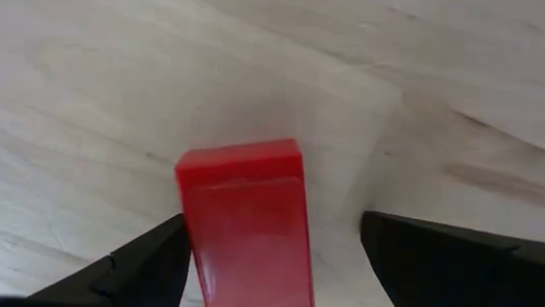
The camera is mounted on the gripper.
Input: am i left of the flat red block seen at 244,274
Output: No.
